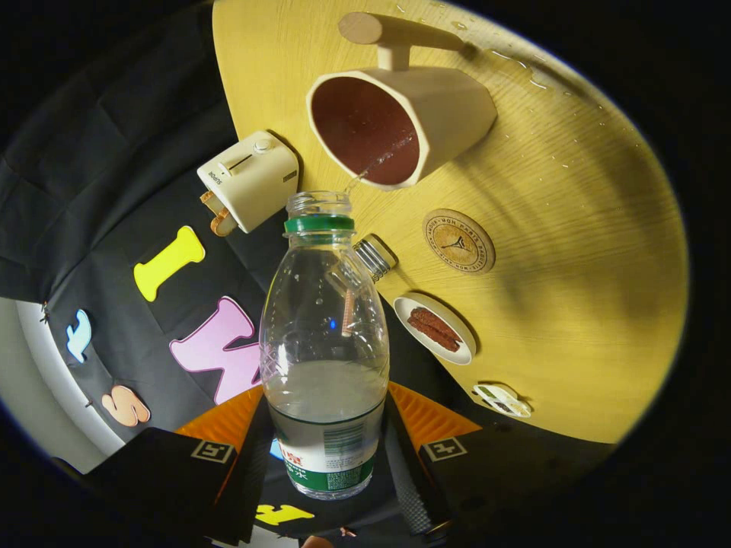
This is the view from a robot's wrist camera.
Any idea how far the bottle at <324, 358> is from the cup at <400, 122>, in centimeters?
Approximately 18.5 cm.
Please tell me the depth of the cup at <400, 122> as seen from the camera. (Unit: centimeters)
Somewhere near 15.5 cm.
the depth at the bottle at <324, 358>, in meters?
Maybe 0.091 m.
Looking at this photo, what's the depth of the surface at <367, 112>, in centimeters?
14.0 cm, roughly.
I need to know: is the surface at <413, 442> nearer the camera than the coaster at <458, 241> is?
Yes.
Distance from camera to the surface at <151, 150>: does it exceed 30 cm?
Yes.
